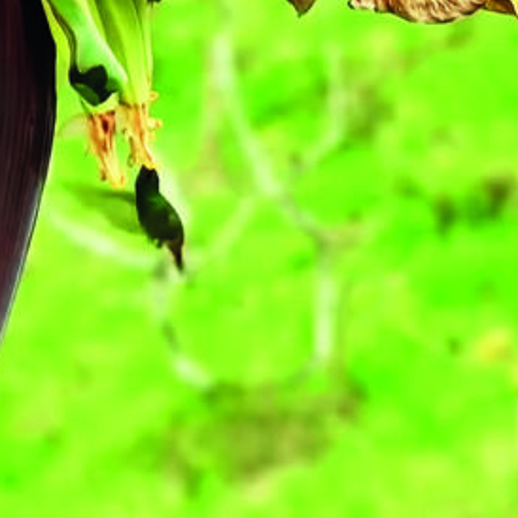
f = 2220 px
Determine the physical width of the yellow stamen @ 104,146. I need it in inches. 0.5 in.
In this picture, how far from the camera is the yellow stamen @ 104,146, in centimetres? 131.3 cm.
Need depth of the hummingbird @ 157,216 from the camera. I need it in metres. 1.345 m.
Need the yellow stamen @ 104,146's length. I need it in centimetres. 4.4 cm.
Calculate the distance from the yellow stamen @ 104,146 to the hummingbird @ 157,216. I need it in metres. 0.061 m.
